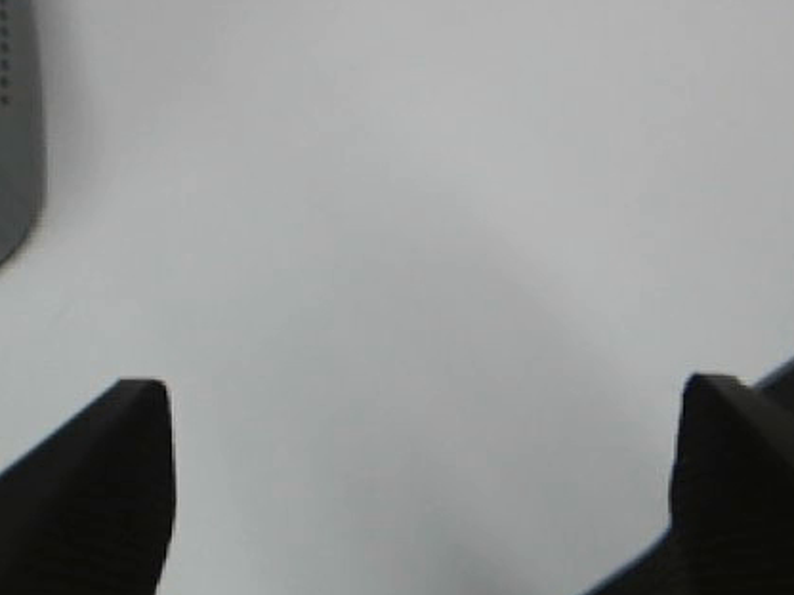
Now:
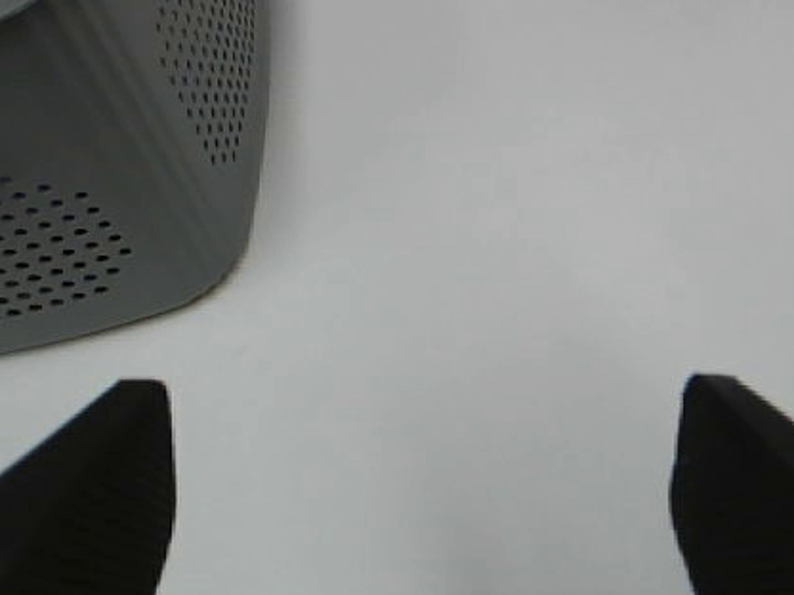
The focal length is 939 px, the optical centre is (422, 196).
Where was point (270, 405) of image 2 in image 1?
[103, 363]
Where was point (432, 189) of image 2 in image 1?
[238, 98]
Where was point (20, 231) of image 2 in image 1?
out of view
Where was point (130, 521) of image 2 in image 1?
on the gripper
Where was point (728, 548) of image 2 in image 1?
on the gripper
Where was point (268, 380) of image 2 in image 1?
[96, 337]
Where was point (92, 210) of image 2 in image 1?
out of view
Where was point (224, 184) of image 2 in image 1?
out of view
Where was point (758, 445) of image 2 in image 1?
on the gripper
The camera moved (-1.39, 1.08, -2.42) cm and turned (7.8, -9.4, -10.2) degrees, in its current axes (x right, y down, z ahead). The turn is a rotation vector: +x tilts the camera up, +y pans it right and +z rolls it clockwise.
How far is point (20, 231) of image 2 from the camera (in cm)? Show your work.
Same point in image 1: out of view, so can't triangulate
Depth by eye ≈ 39.8 cm
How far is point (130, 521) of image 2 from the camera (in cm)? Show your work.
Same point in image 1: it moves with the camera, so can't triangulate
Depth by eye ≈ 10.3 cm
